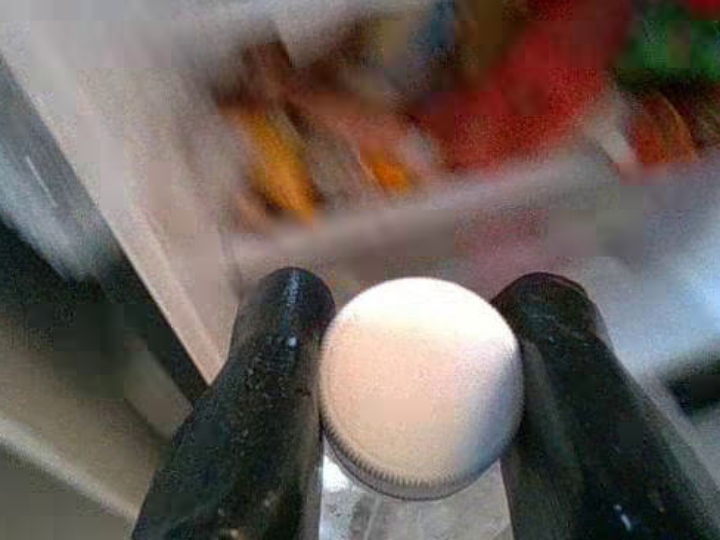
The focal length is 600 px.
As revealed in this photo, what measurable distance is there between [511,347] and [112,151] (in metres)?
0.204

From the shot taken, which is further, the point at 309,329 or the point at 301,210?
the point at 301,210

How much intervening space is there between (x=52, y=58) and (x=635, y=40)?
1.487 feet

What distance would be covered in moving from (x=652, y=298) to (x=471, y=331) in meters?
0.794

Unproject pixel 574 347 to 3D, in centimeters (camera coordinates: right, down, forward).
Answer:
(2.7, 1.0, 7.5)

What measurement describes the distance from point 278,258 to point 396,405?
0.437m

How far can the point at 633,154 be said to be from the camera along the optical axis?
523mm

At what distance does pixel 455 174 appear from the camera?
0.533 meters

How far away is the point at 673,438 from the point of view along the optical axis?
2.50 inches

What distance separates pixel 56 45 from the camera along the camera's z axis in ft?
0.661

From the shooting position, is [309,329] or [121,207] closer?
[309,329]

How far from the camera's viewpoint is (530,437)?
0.075 meters

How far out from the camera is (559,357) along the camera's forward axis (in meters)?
0.073

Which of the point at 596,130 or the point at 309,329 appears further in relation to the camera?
the point at 596,130

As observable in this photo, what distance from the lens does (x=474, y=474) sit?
7.6 cm

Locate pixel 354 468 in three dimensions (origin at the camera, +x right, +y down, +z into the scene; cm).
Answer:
(-0.1, 2.6, 7.8)

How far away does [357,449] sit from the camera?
77 mm
